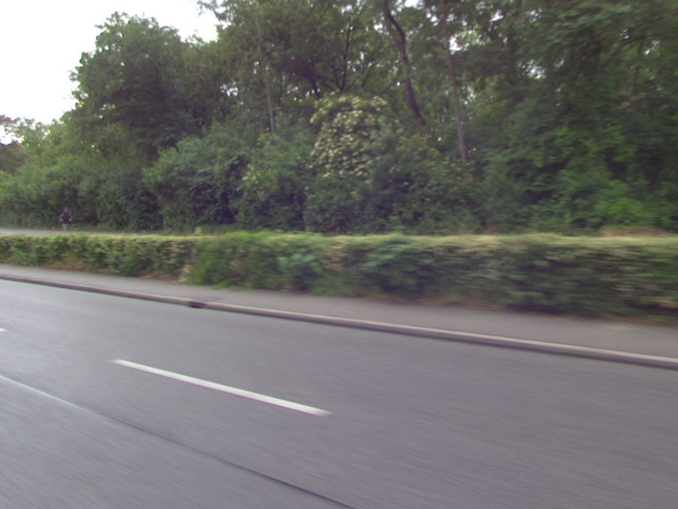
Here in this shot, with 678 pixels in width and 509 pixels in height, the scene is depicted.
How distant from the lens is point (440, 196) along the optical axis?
946 inches

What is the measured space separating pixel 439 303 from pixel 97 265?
10342mm

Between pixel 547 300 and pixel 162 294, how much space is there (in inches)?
285

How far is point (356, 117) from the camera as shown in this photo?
26584 mm

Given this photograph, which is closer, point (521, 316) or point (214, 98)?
point (521, 316)

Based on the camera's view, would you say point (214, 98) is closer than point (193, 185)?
No

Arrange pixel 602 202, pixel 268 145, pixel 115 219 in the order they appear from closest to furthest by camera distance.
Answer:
pixel 602 202 < pixel 268 145 < pixel 115 219

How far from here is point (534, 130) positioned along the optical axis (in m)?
22.0

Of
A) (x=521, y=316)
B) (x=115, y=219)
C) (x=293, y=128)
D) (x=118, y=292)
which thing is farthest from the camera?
(x=115, y=219)

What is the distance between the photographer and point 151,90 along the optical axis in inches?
1643

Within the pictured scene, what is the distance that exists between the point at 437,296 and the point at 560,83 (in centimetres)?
1566

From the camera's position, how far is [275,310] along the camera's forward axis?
972cm

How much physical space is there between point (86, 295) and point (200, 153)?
71.4ft

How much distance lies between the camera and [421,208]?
24416 millimetres

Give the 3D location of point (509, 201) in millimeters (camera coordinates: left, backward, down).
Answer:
(-6183, -22574, -1864)

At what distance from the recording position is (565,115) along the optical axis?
871 inches

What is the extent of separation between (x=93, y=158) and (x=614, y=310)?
209ft

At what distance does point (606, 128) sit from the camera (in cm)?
2172

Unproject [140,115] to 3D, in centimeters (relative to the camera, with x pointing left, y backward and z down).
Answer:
(1480, -4496, -1009)

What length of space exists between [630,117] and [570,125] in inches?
83.5

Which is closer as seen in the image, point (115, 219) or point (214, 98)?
point (214, 98)

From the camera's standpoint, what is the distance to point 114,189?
46.7m

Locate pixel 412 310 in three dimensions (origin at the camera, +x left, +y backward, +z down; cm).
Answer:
(-107, -911, 79)
